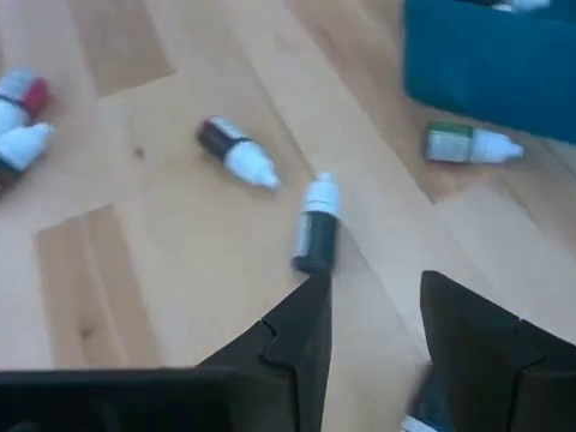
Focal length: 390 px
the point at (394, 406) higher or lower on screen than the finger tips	lower
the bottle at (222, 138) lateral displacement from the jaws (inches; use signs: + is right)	-3
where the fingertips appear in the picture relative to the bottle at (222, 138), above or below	below
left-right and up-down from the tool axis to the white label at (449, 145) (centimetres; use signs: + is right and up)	(4, 2)
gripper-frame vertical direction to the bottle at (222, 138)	up
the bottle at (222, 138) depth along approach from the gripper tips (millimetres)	94
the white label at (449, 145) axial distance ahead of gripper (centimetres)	10
